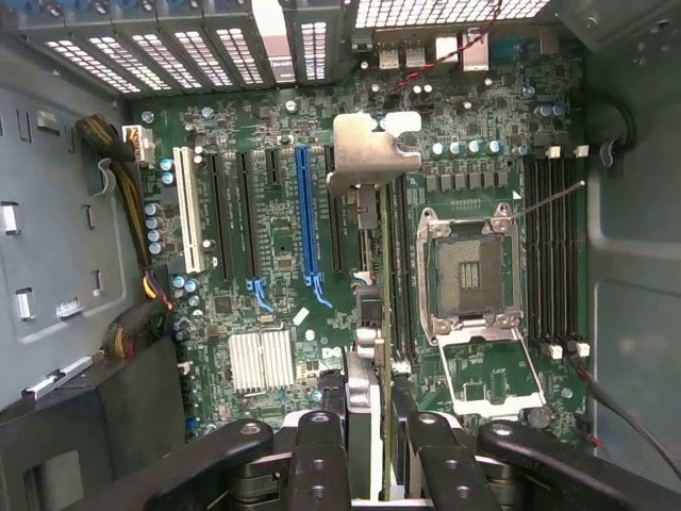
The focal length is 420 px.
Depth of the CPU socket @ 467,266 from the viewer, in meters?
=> I'd estimate 0.308m.
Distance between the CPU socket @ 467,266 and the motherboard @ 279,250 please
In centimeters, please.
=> About 13.8cm, straight-line.
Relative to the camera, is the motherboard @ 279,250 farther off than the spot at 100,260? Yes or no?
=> Yes.
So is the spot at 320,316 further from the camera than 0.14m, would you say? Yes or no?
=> Yes.
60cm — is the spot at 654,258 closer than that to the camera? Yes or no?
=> Yes.
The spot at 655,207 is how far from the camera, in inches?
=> Somewhere near 9.9in.
